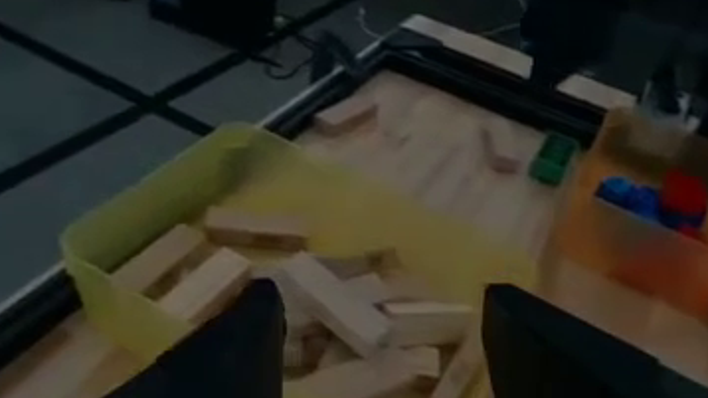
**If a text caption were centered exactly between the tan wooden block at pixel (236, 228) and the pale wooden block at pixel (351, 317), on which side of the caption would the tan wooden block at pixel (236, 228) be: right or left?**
left

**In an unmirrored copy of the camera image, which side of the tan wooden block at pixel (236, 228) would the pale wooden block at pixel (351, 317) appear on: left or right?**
right

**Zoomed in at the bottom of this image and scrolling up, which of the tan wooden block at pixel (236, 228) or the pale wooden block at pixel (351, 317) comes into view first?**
the pale wooden block

